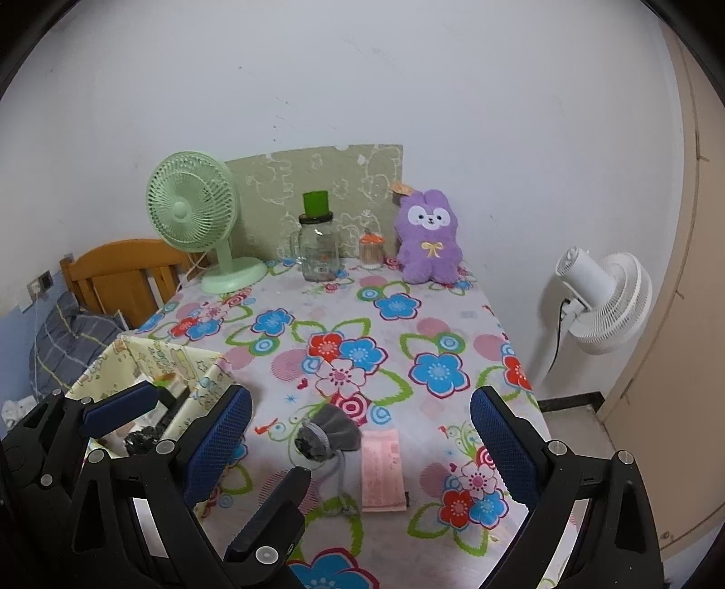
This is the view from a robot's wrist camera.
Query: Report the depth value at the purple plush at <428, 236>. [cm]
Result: 53.8 cm from the camera.
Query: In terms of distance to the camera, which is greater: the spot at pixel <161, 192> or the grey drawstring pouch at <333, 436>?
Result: The farther one is the spot at pixel <161, 192>.
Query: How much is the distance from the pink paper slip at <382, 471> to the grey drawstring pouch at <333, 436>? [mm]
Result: Looks like 58 mm.
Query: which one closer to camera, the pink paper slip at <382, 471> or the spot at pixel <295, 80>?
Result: The pink paper slip at <382, 471>, by the look of it.
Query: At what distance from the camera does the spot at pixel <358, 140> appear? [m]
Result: It's roughly 0.552 m from the lens.
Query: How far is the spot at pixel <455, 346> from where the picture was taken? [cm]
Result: Roughly 39.2 cm from the viewpoint.
